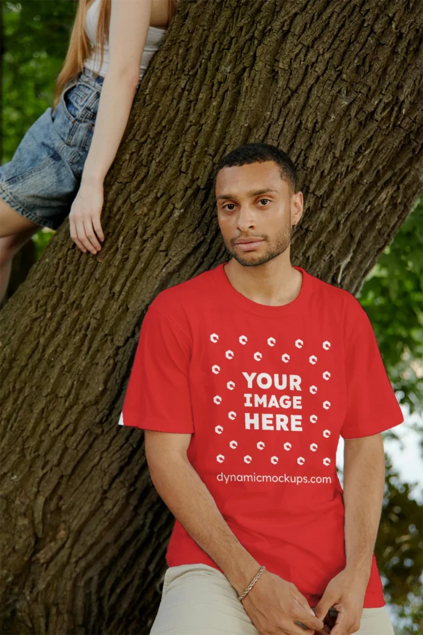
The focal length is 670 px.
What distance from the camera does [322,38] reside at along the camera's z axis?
2697 millimetres

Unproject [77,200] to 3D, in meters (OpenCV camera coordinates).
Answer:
(-0.56, -0.49, 2.78)

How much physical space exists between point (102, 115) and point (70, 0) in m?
3.04

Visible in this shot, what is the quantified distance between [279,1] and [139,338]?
149 centimetres

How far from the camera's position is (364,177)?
9.48ft

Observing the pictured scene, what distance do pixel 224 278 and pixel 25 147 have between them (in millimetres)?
1076

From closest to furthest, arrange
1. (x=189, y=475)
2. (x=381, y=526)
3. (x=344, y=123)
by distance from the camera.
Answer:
(x=189, y=475) → (x=344, y=123) → (x=381, y=526)

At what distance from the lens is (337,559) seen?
7.87 feet

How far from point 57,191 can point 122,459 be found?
1.18 meters

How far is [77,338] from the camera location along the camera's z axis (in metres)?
2.79

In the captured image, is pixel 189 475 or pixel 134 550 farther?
pixel 134 550

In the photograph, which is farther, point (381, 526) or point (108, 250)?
point (381, 526)

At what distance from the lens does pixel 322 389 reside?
2.50m

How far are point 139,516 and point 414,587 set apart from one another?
12.3 feet

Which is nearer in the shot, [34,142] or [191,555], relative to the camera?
[191,555]

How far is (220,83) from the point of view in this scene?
278cm

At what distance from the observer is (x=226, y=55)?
109 inches

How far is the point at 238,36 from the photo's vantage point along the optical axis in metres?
2.77

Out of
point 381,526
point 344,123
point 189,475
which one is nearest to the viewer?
point 189,475

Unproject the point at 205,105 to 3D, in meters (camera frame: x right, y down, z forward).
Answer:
(-0.02, -0.89, 2.79)

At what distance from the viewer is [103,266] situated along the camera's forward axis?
2.81m

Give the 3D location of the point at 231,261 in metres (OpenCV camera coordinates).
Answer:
(0.08, -0.22, 2.69)

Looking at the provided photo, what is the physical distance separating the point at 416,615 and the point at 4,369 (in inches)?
149
